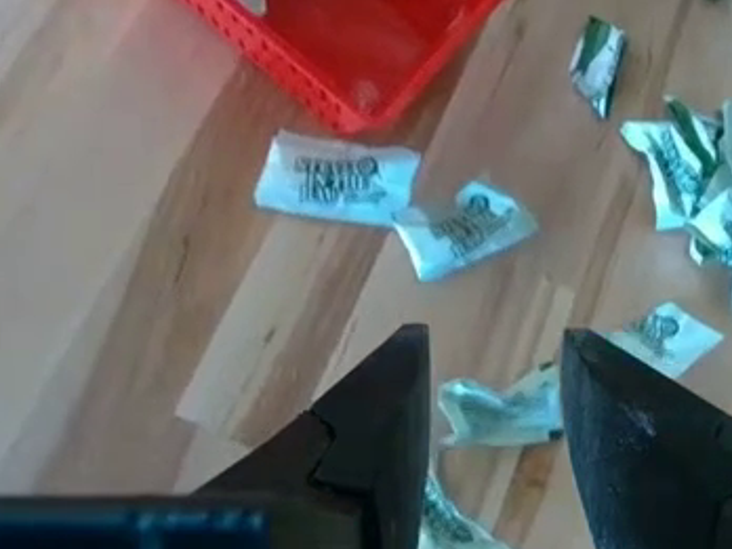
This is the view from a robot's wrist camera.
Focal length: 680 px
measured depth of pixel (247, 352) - 270 mm
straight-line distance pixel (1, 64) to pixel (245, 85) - 91 mm
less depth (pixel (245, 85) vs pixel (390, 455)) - pixel (390, 455)
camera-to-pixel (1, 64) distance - 274 mm
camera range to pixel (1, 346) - 257 mm
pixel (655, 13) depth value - 332 mm
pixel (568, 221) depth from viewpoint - 303 mm
